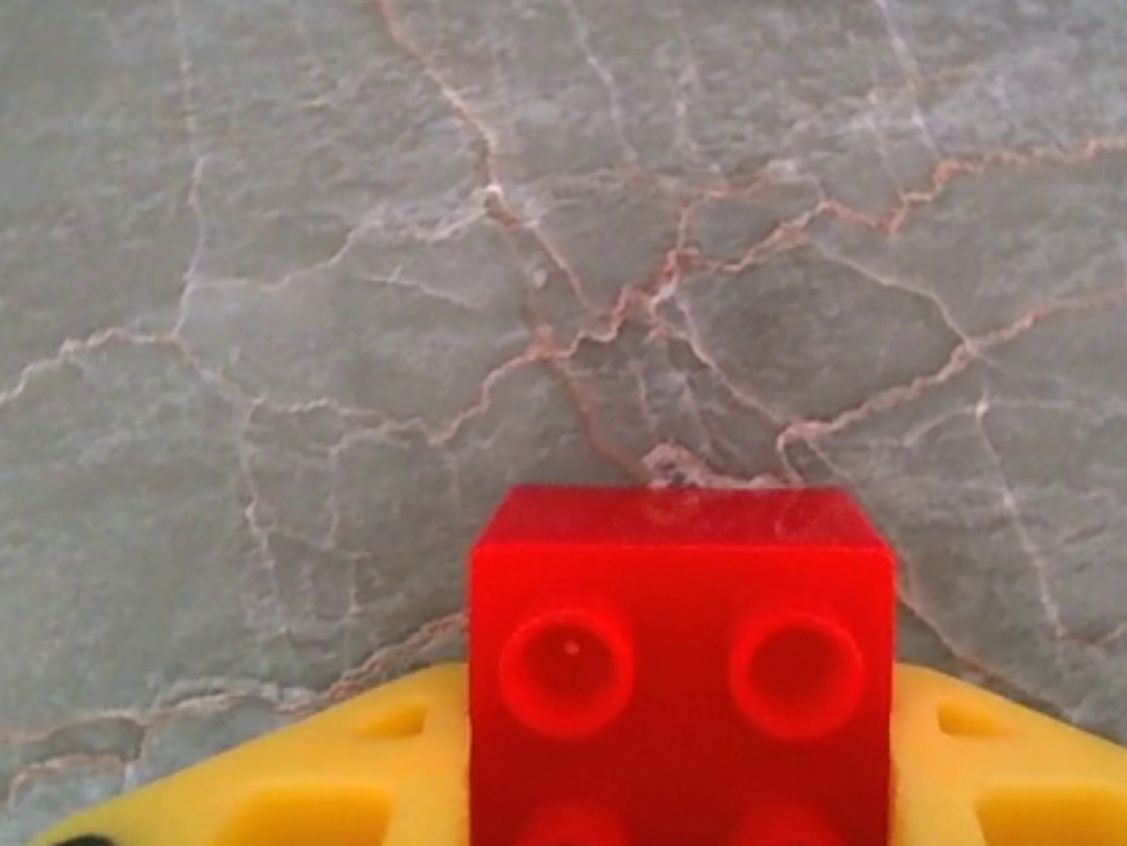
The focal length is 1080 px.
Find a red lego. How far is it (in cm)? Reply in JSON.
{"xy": [686, 645], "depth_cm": 7.2}
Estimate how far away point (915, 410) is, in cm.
9.8
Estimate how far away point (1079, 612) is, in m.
0.10
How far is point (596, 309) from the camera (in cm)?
9.7
